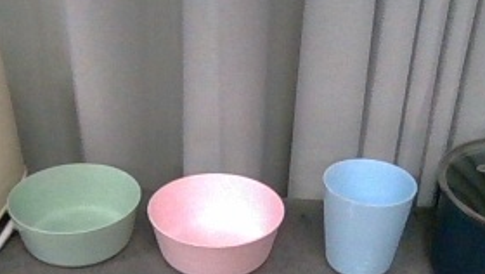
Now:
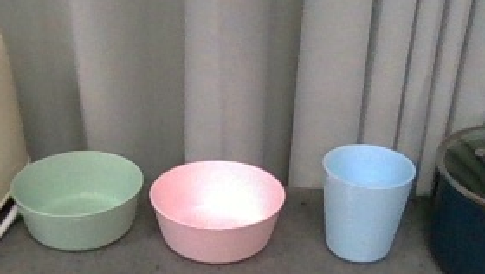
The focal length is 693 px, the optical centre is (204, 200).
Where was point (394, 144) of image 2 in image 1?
[395, 156]
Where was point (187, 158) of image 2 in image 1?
[186, 169]
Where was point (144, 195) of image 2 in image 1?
[142, 210]
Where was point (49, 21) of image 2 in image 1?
[45, 30]
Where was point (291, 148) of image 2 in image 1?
[291, 159]
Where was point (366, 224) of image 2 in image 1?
[367, 241]
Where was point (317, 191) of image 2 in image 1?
[317, 203]
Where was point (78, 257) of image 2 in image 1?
[75, 273]
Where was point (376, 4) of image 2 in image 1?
[378, 16]
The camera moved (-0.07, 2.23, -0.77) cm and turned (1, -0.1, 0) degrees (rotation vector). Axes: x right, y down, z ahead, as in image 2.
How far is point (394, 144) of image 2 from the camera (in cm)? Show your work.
In image 1: (395, 156)
Lens distortion: small
With the camera's turn undone = (395, 156) rotated by (-1, 0.1, 0) degrees = (396, 168)
Disparity in y = 168 - 144 = 24 px
Pixels from centre = 168 - 200 = -32 px
Depth = (focal length × move down - pixels from centre × move ahead) / disparity = (693 × 2.23 - (-32) × (-0.77)) / 24 = (1545.39 - 24.64) / 24 = 1520.75 / 24 = 63.4 cm
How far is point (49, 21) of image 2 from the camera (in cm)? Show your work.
In image 1: (45, 30)
Lens distortion: small
With the camera's turn undone = (45, 30) rotated by (-1, 0.1, 0) degrees = (47, 43)
Disparity in y = 43 - 21 = 22 px
Pixels from centre = 43 - 200 = -157 px
Depth = (focal length × move down - pixels from centre × move ahead) / disparity = (693 × 2.23 - (-157) × (-0.77)) / 22 = (1545.39 - 120.89) / 22 = 1424.5 / 22 = 64.8 cm
